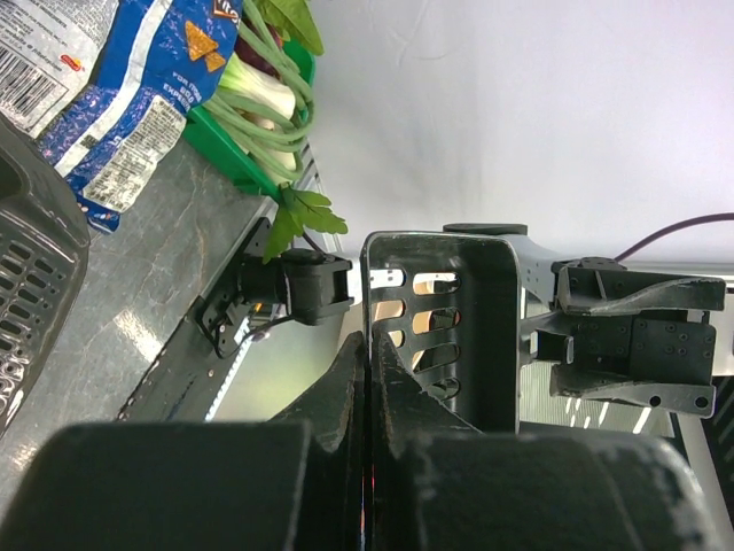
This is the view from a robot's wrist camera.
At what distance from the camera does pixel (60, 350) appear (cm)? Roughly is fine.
36 cm
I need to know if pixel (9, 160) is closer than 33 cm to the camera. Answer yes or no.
yes
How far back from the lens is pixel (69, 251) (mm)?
283 mm
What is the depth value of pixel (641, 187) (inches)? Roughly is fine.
29 in
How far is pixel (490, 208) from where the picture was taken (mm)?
830 mm
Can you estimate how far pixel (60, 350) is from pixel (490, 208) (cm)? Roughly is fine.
69 cm
